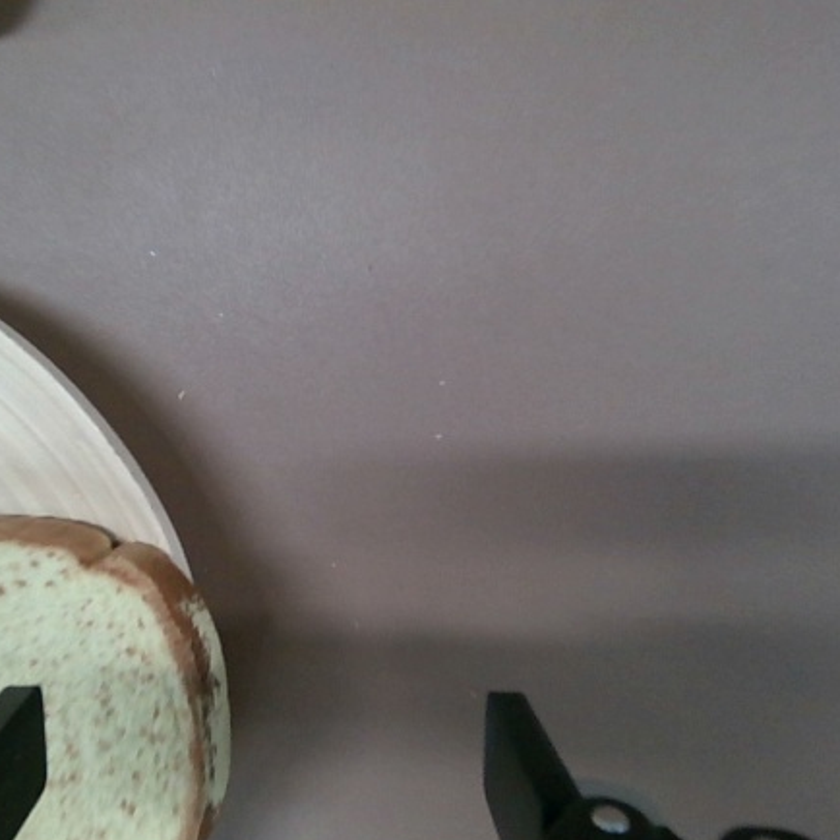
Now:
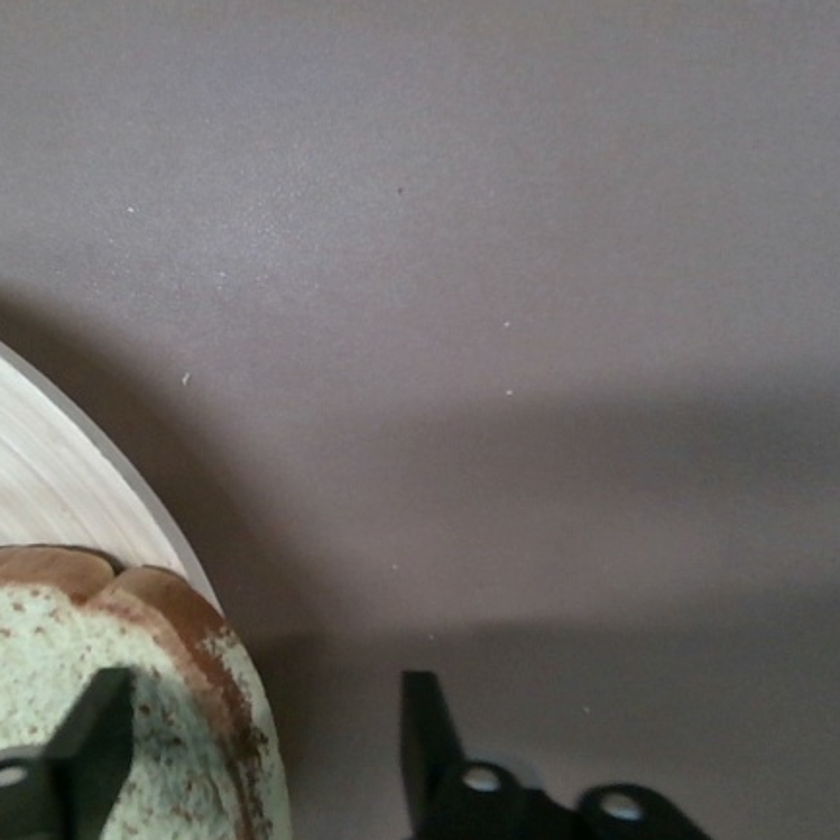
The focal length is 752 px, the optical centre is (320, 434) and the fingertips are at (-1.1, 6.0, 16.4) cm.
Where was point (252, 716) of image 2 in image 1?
[210, 664]
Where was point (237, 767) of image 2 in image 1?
[195, 701]
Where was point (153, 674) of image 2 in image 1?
[138, 625]
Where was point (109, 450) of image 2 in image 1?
[119, 447]
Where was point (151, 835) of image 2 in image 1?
[121, 750]
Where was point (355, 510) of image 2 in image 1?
[307, 516]
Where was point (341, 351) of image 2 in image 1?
[309, 388]
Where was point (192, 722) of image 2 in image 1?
[164, 664]
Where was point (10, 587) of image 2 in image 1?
[30, 548]
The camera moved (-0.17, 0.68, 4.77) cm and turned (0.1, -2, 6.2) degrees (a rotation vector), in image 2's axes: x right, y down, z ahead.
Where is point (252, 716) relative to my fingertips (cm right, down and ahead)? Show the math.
Same point in image 1: (210, 664)
Lens distortion: small
Without the rotation = (210, 664) rotated by (-0.1, 2, -6.2) degrees = (262, 674)
Parallax in y = 674 − 716 = -42 px
Pixels from centre = 674 − 434 = 240 px
Depth = (focal length × move down − pixels from centre × move ahead) / parallax = (752 × 0.68 − 240 × 4.77) / (-42) = (511.36 − 1144.8) / (-42) = -633.44 / (-42) = 15.1 cm
Right of the camera = (x − centre x) × depth / focal length = (252 − 320) × 15.1 / 752 = -1.4 cm
Down from the camera = (y − centre y) × depth / focal length = (716 − 434) × 15.1 / 752 = 5.7 cm
Offset = (right, down, depth) − fingertips = (-1.4, 5.7, 15.1) − (-1.1, 6.0, 16.4) = (-0.3, -0.3, -1.3) cm
Between the fingers? yes
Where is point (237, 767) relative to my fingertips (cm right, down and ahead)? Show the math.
Same point in image 1: (195, 701)
Lens distortion: small
Without the rotation = (195, 701) rotated by (-0.1, 2, -6.2) degrees = (251, 712)
Parallax in y = 712 − 767 = -55 px
Pixels from centre = 712 − 434 = 278 px
Depth = (focal length × move down − pixels from centre × move ahead) / parallax = (752 × 0.68 − 278 × 4.77) / (-55) = (511.36 − 1326.06) / (-55) = -814.7 / (-55) = 14.8 cm
Right of the camera = (x − centre x) × depth / focal length = (237 − 320) × 14.8 / 752 = -1.6 cm
Down from the camera = (y − centre y) × depth / focal length = (767 − 434) × 14.8 / 752 = 6.6 cm
Offset = (right, down, depth) − fingertips = (-1.6, 6.6, 14.8) − (-1.1, 6.0, 16.4) = (-0.5, 0.6, -1.6) cm
Between the fingers? yes
